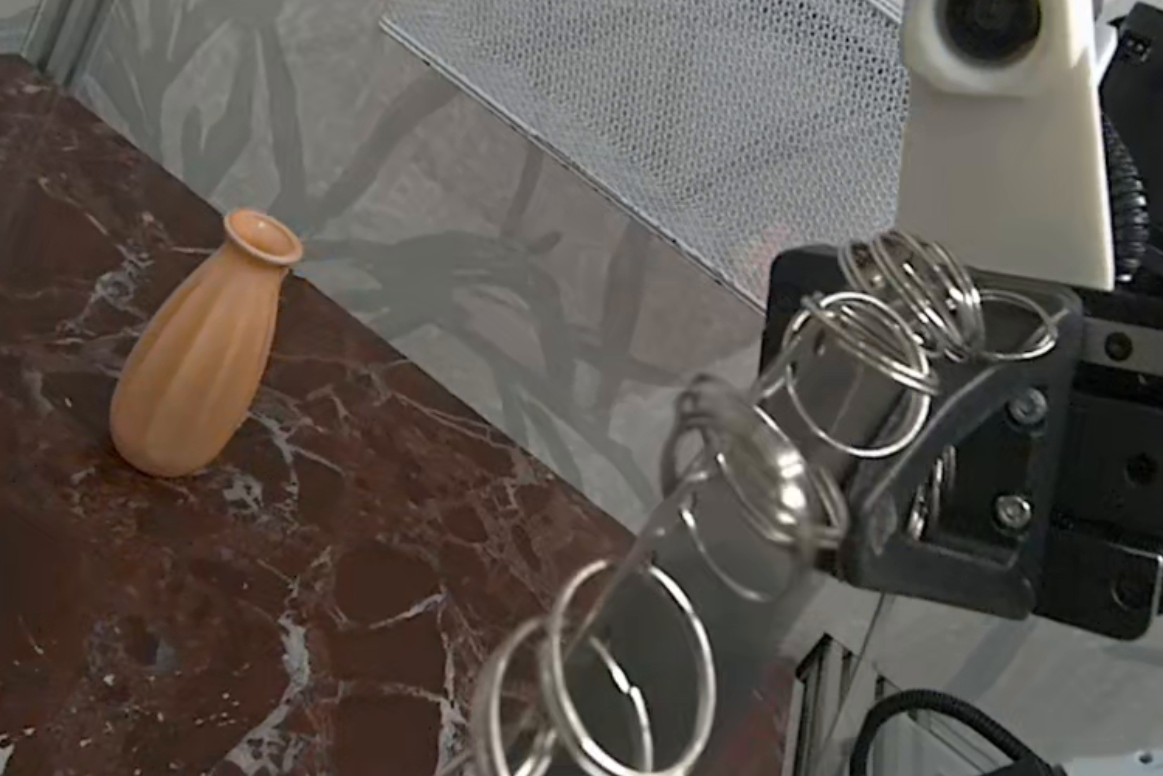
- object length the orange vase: 13 cm
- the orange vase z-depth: 49 cm
